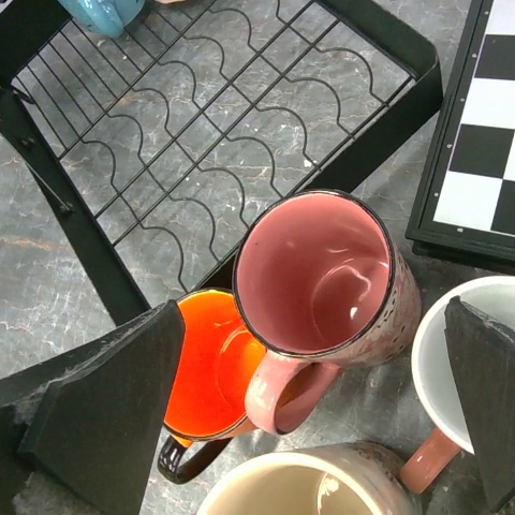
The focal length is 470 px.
Question: Would the gripper be moving toward the orange cup at column 223, row 353 if it shifted to the right?
1: Yes
2: No
Answer: 2

Question: is the beige cup at column 514, row 299 sitting to the right of the fingers?
1: No
2: Yes
Answer: 2

Question: quick one: does the pink ceramic cup at column 327, row 295 move right or left to get to the beige cup at column 514, row 299?
1: right
2: left
Answer: 1

Question: If the beige cup at column 514, row 299 is the reference, is the pink ceramic cup at column 327, row 295 farther from the camera or closer?
1: farther
2: closer
Answer: 1

